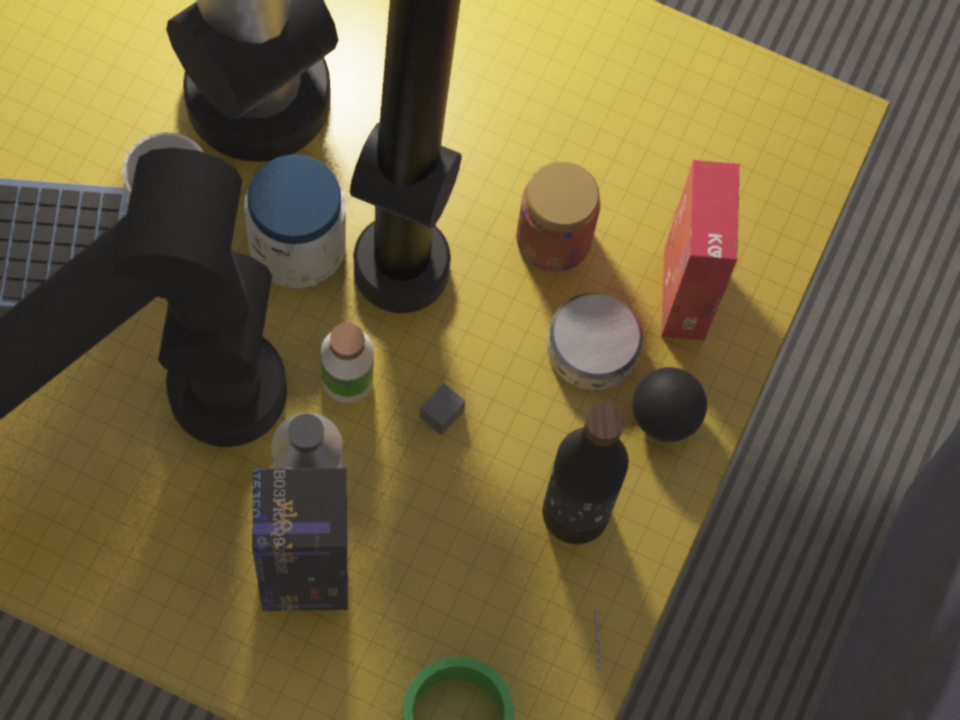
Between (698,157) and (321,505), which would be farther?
(698,157)

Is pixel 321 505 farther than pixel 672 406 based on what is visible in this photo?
No

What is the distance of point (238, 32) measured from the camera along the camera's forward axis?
1.756m

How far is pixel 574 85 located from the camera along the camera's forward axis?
1.956 meters

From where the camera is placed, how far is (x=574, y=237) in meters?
1.811

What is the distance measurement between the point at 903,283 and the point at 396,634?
53.91 inches

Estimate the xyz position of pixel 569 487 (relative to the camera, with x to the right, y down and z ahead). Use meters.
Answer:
(0.073, 0.104, 1.658)

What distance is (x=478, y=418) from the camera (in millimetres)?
1822

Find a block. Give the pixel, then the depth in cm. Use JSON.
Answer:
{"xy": [442, 409], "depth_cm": 179.6}

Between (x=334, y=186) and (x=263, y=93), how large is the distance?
10.7cm

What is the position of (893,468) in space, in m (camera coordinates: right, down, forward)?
(0.566, 0.149, 2.777)

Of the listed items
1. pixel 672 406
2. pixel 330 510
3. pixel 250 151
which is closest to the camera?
pixel 330 510

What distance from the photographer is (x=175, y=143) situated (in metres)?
1.816

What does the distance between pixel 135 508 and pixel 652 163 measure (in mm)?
584

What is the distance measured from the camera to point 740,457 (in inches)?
109.09

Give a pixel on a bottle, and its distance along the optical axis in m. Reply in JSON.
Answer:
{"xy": [347, 363], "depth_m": 1.751}

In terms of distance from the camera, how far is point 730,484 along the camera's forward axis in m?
2.755

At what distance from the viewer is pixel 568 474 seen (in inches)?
64.95

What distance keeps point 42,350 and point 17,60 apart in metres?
0.503
